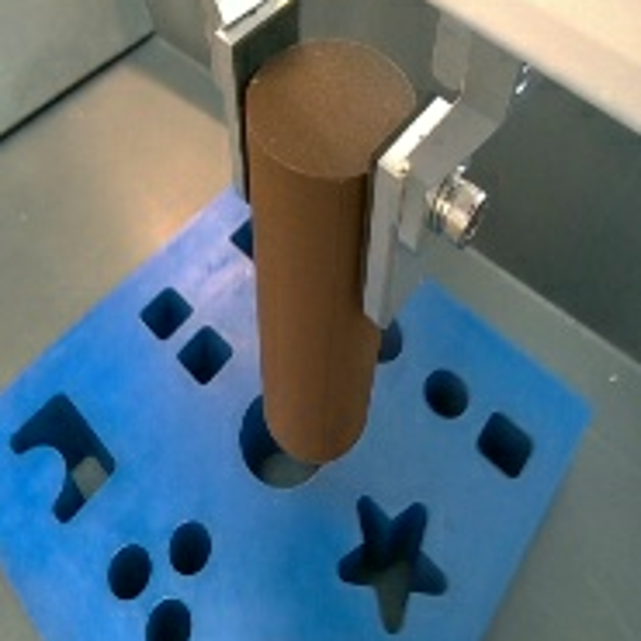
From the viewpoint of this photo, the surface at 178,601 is 0.223 metres away.
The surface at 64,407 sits 0.276 metres from the camera.
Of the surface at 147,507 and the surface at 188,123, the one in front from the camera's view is the surface at 147,507.
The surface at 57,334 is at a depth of 0.353 metres.
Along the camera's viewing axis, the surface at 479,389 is 0.277 metres out.
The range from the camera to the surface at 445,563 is 0.233 metres.
